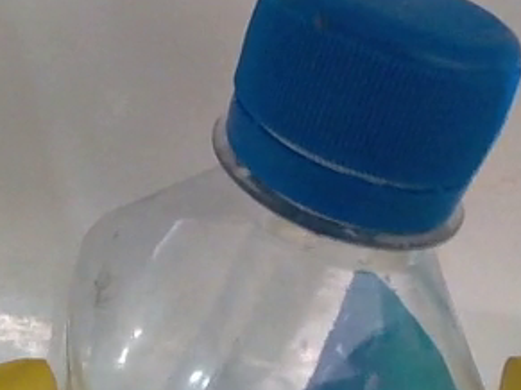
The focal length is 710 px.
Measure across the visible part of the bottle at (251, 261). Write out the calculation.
Physical size ~ 8.4 cm
Edges: (81, 250), (440, 275)
Apparent size = sqrt((440 - 81)**2 + (275 - 250)**2) = 360 px
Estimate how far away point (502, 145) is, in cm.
17.1
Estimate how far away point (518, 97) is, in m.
0.169
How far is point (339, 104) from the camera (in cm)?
7.9
